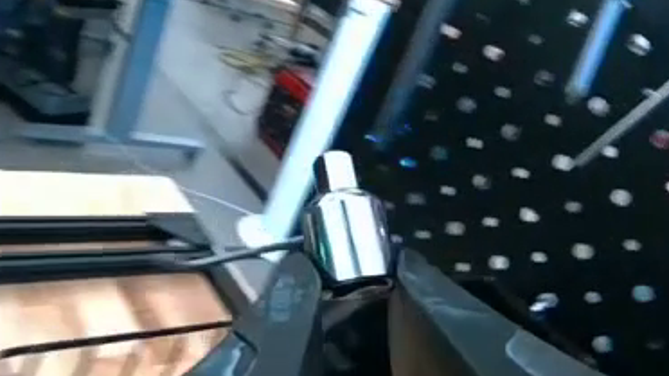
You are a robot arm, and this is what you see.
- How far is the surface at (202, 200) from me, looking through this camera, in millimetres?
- Its depth is about 2042mm.
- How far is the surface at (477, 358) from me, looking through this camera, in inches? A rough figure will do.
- Estimated at 3in.
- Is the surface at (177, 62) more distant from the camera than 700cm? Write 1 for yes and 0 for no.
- 0
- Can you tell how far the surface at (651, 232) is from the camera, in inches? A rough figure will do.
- That's 9in.
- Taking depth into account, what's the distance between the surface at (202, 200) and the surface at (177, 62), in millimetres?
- Estimated: 1458mm.
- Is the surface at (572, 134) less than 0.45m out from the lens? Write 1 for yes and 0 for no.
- 1
